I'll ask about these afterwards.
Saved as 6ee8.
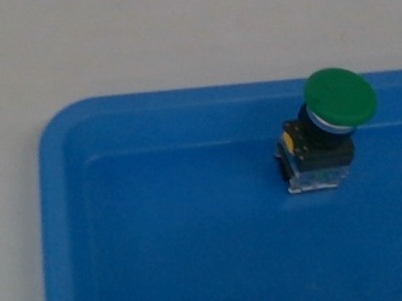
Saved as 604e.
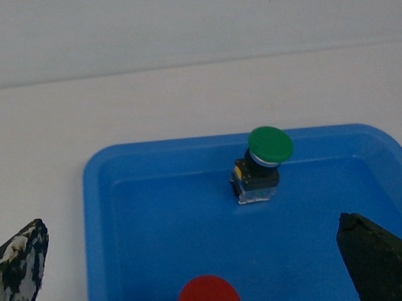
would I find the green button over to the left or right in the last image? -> right
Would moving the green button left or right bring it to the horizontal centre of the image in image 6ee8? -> left
